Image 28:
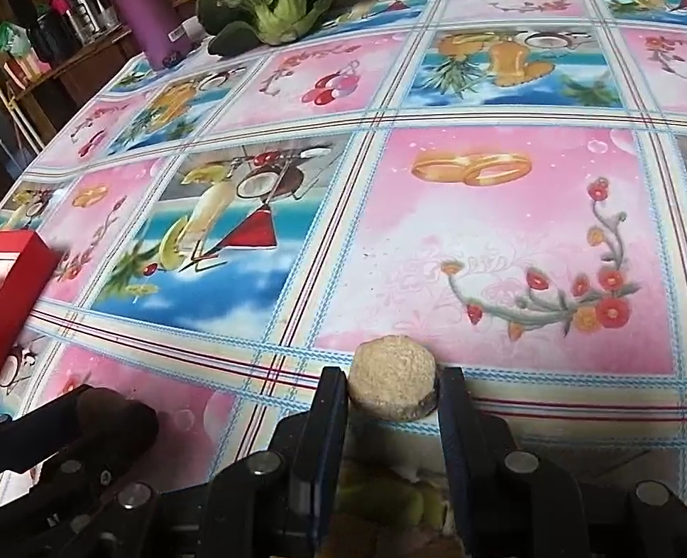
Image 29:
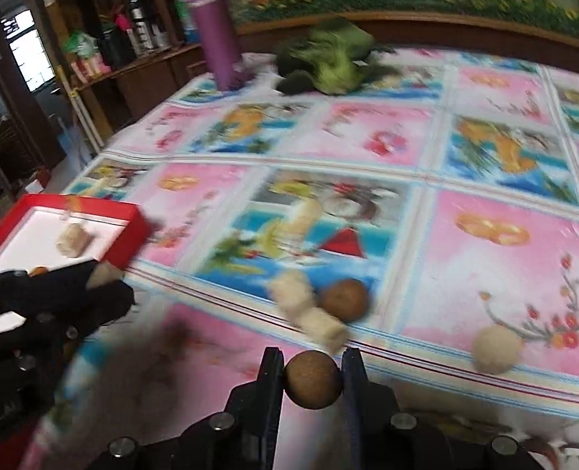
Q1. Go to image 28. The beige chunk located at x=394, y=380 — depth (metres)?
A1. ~0.115 meters.

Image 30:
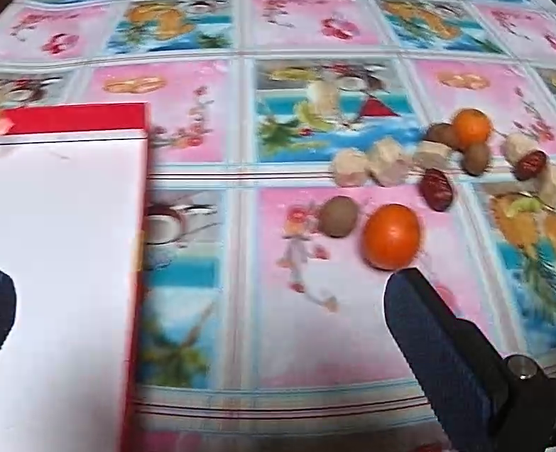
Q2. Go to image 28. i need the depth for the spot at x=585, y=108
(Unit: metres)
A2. ~0.183 meters.

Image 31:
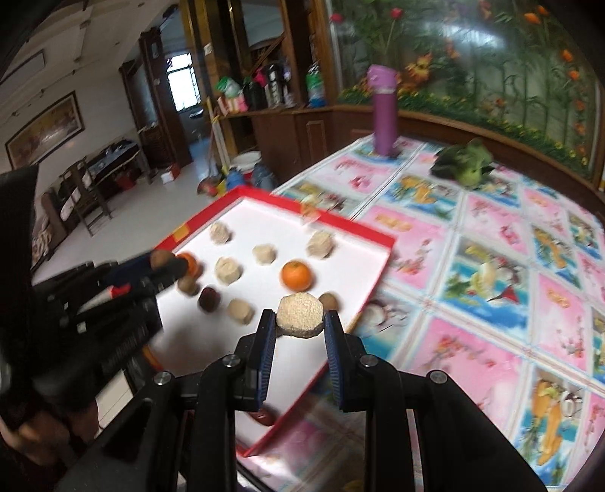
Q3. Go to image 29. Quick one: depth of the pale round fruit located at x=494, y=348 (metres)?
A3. ~0.128 meters.

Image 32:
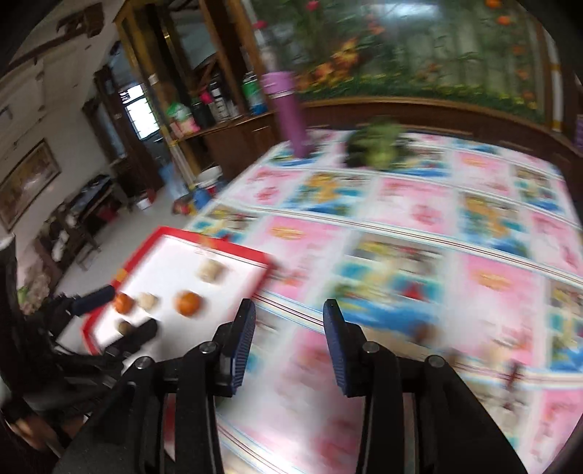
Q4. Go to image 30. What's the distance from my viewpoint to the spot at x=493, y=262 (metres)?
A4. ~0.232 meters.

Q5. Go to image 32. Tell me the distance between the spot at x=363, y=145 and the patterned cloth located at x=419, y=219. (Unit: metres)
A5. ~0.163 meters.

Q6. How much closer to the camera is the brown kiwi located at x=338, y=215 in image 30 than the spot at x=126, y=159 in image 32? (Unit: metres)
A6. 2.592 meters.

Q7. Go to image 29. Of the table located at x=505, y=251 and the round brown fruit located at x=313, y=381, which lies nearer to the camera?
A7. The round brown fruit.

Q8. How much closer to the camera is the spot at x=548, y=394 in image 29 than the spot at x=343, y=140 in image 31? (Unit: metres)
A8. 1.234 meters.

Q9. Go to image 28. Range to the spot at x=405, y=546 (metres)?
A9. ~0.100 meters.

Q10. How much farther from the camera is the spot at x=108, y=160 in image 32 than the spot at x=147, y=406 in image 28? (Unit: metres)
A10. 3.118 meters.

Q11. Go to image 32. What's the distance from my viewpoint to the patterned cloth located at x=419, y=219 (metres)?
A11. ~0.270 meters.

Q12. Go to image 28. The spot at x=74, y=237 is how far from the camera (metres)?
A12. ~0.268 meters.

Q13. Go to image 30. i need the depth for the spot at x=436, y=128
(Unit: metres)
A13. ~0.273 meters.

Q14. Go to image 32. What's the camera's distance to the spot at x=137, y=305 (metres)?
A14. ~0.282 meters.

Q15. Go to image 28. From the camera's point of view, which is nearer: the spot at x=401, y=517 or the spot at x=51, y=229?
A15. The spot at x=401, y=517.

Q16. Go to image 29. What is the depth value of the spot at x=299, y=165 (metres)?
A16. ~0.289 meters.

